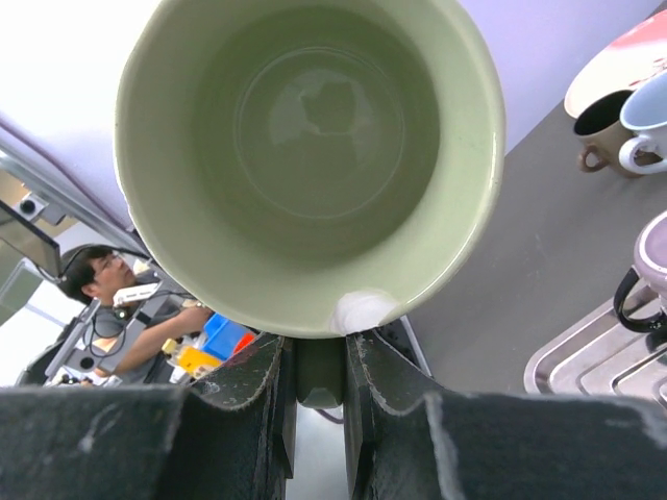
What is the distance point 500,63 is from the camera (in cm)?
70.7

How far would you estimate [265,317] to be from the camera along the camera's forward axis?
10.9 centimetres

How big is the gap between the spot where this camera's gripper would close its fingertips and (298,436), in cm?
61.9

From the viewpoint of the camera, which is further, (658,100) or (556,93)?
(556,93)

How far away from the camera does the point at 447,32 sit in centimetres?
9.2

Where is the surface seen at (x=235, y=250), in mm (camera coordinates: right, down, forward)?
(-31, -1, 128)

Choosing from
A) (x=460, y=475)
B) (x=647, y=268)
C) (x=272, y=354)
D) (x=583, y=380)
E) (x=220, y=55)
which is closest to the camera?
(x=460, y=475)

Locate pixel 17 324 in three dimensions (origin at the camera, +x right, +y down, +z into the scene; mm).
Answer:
(-2242, 503, 2861)

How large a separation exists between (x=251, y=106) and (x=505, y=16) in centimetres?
71.7

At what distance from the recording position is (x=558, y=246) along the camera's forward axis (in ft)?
1.65

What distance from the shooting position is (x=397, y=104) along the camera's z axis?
13.2cm

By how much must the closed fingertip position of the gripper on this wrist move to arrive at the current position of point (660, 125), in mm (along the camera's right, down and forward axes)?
(301, -137, 218)

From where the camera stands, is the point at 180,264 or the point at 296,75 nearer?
the point at 180,264

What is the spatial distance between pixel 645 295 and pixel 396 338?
32.3 centimetres

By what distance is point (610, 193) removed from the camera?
488 mm

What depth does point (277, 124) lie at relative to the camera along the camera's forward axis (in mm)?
141

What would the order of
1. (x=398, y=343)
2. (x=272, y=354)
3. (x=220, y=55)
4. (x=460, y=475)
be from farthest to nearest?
(x=398, y=343) > (x=220, y=55) > (x=272, y=354) > (x=460, y=475)

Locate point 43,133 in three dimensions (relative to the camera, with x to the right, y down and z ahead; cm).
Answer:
(-50.1, -20.7, 69.7)

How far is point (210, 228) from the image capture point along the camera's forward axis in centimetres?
12.5

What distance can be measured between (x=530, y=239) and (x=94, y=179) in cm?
73.7

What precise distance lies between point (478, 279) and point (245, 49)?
1.730 ft

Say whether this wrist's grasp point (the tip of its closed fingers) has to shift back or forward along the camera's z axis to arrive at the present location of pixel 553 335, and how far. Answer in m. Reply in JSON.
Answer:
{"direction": "forward", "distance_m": 0.281}

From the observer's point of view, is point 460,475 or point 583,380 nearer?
point 460,475

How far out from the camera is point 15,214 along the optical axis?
60.4 cm

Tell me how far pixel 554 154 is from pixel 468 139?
2.002ft

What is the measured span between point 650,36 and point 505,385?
0.56 meters

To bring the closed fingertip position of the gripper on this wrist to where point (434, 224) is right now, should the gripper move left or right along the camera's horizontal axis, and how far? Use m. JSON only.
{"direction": "right", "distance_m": 0.033}
